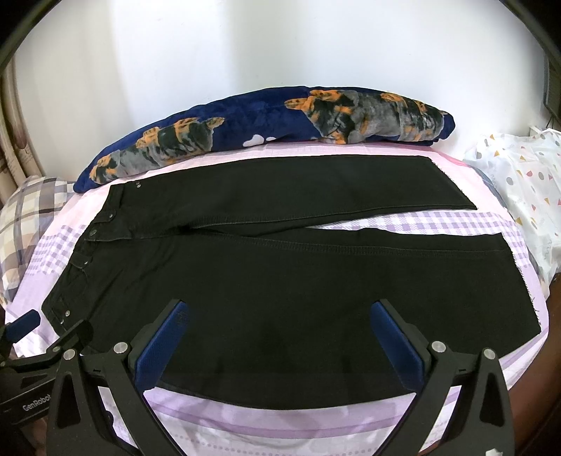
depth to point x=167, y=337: 8 cm
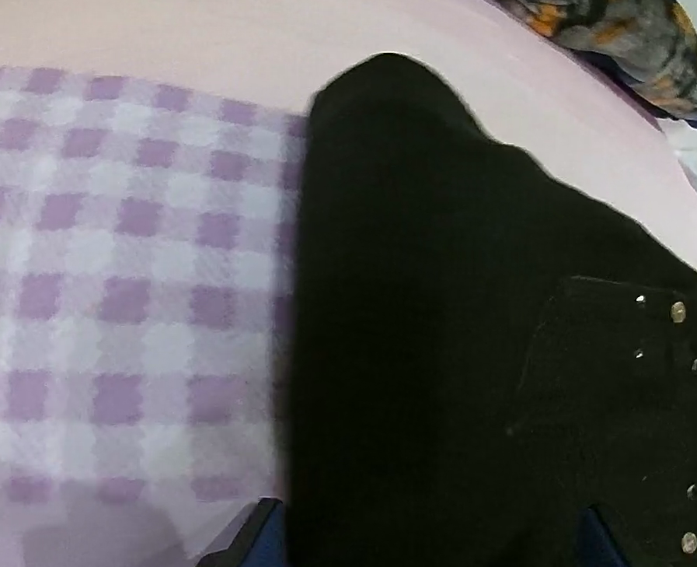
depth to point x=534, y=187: 16 cm
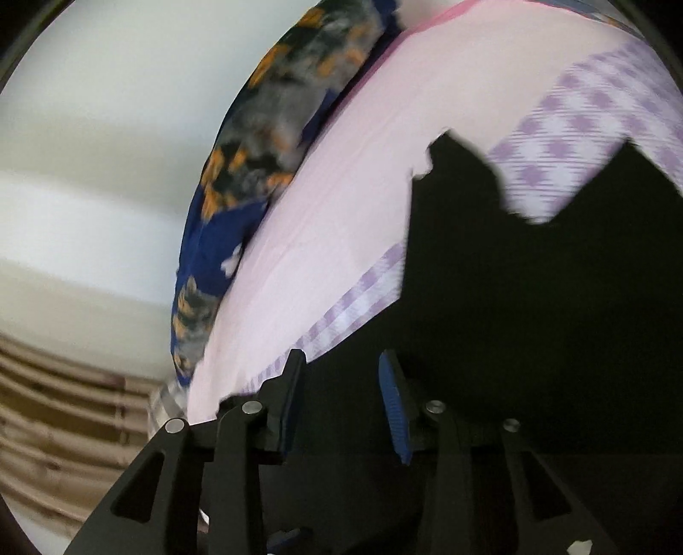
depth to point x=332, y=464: 14 cm
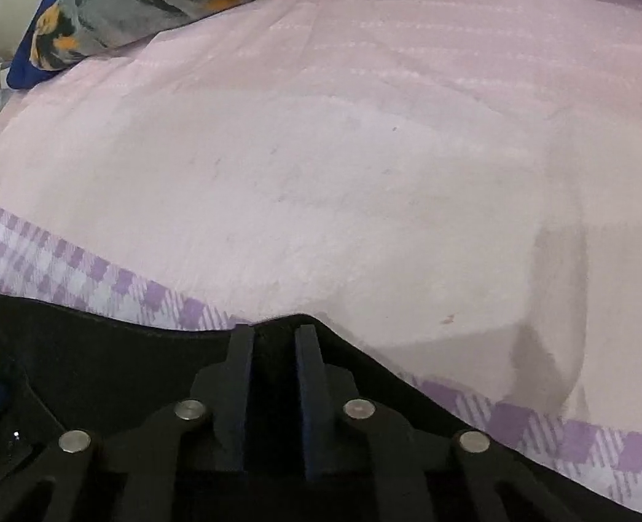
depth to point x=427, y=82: 15 cm
